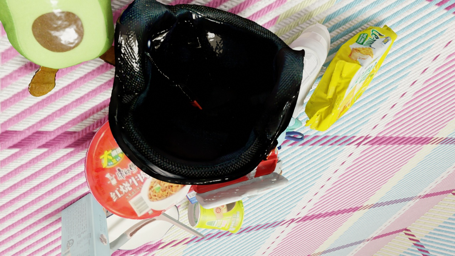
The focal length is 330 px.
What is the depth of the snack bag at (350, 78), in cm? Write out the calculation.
Edge pixels: (384, 25), (317, 130)
Real size ≈ 24.5 cm
Size in pixels = √((384 − 317)² + (130 − 25)²) = 125 px
Distance from the camera = focal length × real size / size in pixels = 330 × 24.5 / 125 = 64.7 cm
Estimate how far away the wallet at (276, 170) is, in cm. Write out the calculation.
Edge pixels: (281, 160), (249, 198)
Real size ≈ 14.1 cm
Size in pixels = √((281 − 249)² + (198 − 160)²) = 50 px
Distance from the camera = focal length × real size / size in pixels = 330 × 14.1 / 50 = 93.1 cm
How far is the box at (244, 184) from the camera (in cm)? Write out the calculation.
Edge pixels: (198, 202), (281, 165)
Real size ≈ 19.6 cm
Size in pixels = √((281 − 198)² + (202 − 165)²) = 91 px
Distance from the camera = focal length × real size / size in pixels = 330 × 19.6 / 91 = 71.1 cm
